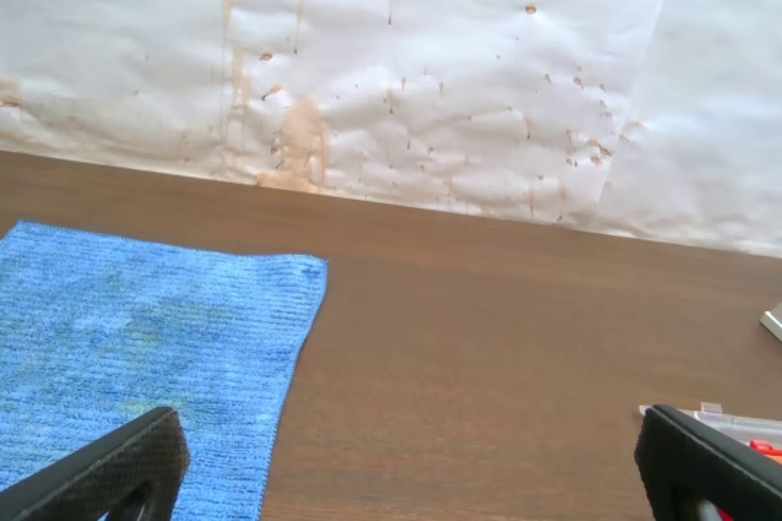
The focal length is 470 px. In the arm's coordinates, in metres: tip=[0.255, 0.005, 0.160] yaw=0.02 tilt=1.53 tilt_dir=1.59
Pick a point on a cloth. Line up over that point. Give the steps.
Cloth: at (109, 326)
Spot straight below the gripper: below the picture
Error right in the picture ≈ -0.210 m
Error up in the picture ≈ 0.200 m
Picture right, in the arm's axes = (cos(yaw), sin(yaw)) = (cos(0.02), sin(0.02)) = (1.000, 0.020)
Picture up, in the arm's axes = (-sin(yaw), cos(yaw)) = (-0.020, 1.000)
Move = error right × picture right + error up × picture up = -0.210 × (1.000, 0.020) + 0.200 × (-0.020, 1.000) = (-0.214, 0.196) m
New position = tip + move = (0.255, 0.005) + (-0.214, 0.196) = (0.041, 0.201) m
Length of the move = √((-0.214)² + 0.196²) = 0.290 m
Lined up before moving (within 0.02 m)? 0.290 ≥ 0.02, so no
